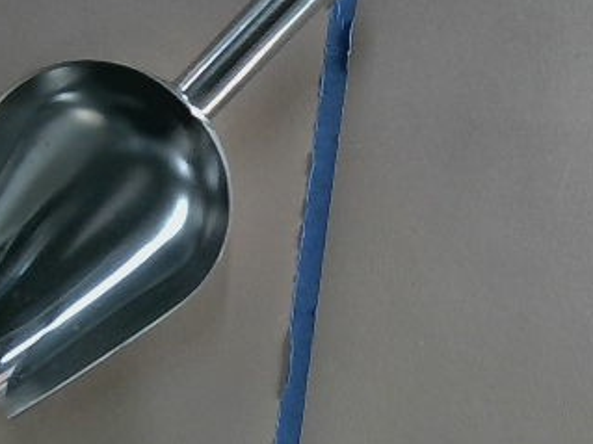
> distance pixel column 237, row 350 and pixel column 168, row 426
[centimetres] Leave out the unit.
4.2
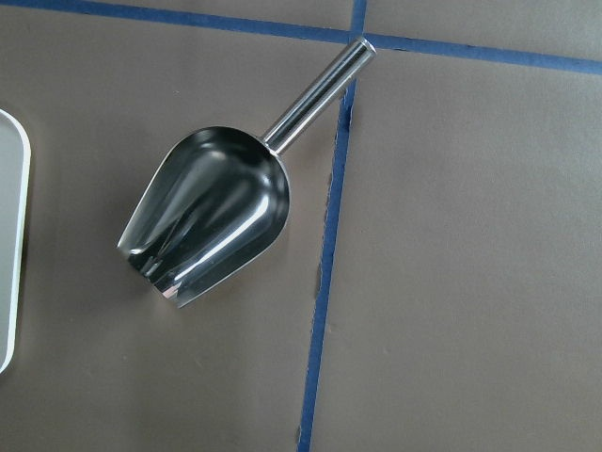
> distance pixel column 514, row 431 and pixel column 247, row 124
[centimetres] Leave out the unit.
33.2
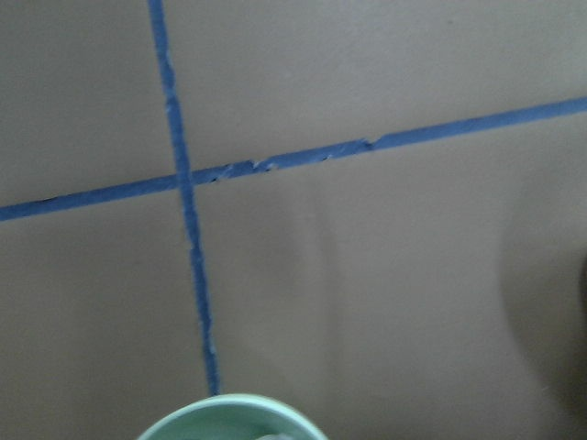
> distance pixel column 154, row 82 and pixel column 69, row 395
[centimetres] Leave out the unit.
22.0
